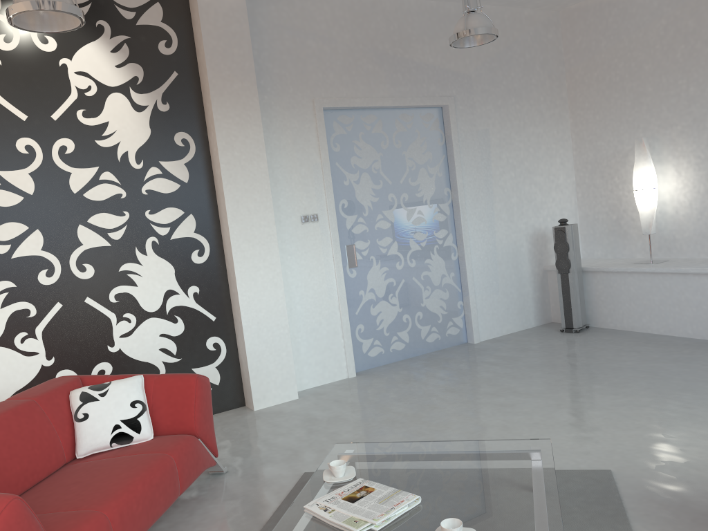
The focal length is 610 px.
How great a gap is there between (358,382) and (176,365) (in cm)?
158

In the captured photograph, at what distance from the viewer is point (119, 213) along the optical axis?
15.3 ft

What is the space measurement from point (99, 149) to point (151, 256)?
2.88 feet

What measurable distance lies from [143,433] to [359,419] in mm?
1651

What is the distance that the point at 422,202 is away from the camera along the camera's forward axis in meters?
6.18

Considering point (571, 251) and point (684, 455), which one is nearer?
point (684, 455)

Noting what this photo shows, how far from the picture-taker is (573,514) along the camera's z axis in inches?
110

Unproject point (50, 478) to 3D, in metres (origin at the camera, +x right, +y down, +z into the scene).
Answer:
(-1.52, 1.07, 3.07)

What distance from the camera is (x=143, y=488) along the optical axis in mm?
2821

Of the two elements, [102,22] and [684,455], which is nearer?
[684,455]

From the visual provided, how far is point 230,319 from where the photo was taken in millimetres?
5101

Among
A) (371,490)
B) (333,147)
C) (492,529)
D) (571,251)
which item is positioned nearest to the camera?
(492,529)

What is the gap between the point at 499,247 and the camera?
21.6 feet

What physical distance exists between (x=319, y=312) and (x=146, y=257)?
1.58 meters

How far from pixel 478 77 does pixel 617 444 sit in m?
4.17

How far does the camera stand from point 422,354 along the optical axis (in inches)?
244

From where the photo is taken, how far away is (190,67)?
4.91m

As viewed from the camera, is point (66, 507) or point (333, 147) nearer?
point (66, 507)

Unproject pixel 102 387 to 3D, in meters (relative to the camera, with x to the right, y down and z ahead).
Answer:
(-1.41, 0.68, 3.43)

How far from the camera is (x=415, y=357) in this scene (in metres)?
6.12

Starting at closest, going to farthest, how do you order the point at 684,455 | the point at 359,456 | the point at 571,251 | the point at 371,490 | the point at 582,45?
the point at 371,490
the point at 359,456
the point at 684,455
the point at 571,251
the point at 582,45

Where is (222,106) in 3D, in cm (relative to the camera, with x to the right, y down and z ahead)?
(-104, -126, 484)

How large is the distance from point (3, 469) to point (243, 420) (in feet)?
6.90
